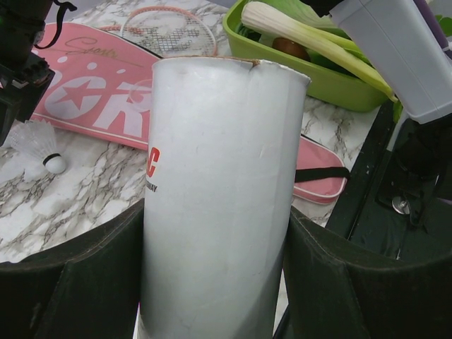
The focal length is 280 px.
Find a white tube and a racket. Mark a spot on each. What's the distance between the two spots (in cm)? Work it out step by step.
White tube: at (228, 114), depth ≈ 8.4 cm
Racket: at (168, 31), depth ≈ 63.0 cm
Difference in the image plane ≈ 33.6 cm
Depth difference = 63.0 - 8.4 = 54.6 cm
Straight-line distance = √(difference in the image plane² + depth difference²) = √(33.6² + 54.6²) = 64.1 cm
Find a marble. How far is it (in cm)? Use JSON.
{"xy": [47, 208], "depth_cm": 38.4}
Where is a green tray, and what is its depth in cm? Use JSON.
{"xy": [341, 90], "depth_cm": 47.0}
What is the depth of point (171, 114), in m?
0.088
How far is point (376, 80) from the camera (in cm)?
39.8
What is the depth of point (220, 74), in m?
0.082
